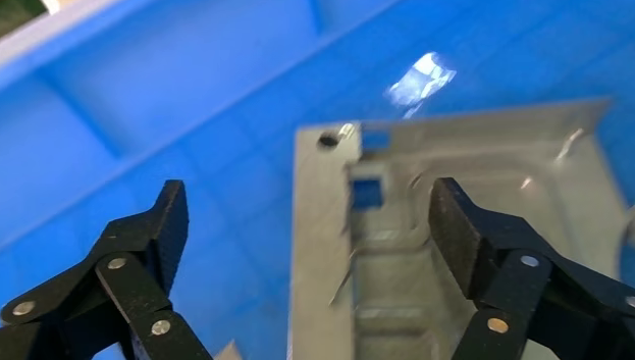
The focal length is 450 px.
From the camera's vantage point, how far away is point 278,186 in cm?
31.7

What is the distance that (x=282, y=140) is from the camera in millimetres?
338

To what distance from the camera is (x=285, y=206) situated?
1.007ft

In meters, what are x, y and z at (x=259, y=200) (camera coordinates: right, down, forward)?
(-0.042, 0.014, 0.313)

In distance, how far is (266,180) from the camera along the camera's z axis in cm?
32.1

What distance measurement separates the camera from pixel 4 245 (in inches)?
13.24

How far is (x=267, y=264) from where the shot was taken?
285 mm

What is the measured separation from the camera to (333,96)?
0.35 metres

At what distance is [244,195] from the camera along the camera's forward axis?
31.8 centimetres

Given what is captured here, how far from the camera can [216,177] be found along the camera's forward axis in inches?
13.04

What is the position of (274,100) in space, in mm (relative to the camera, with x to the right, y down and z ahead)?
(-36, -66, 363)
